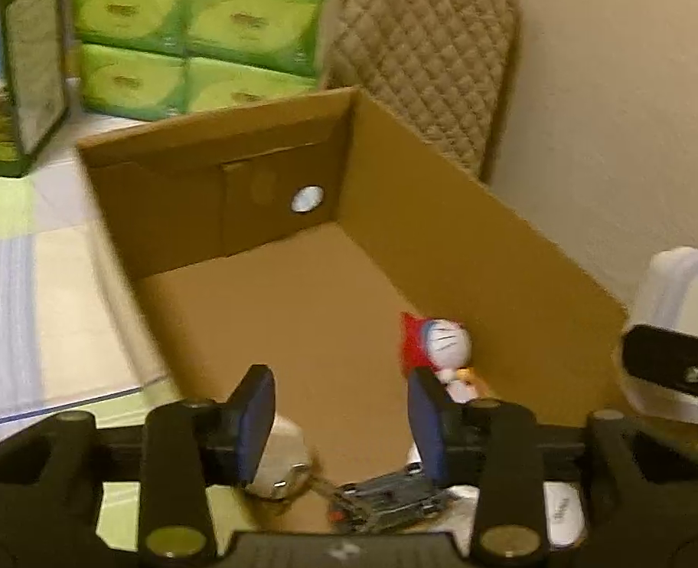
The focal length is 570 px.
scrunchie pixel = not in frame
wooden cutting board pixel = wooden cutting board not visible
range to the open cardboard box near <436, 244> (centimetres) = 38.7
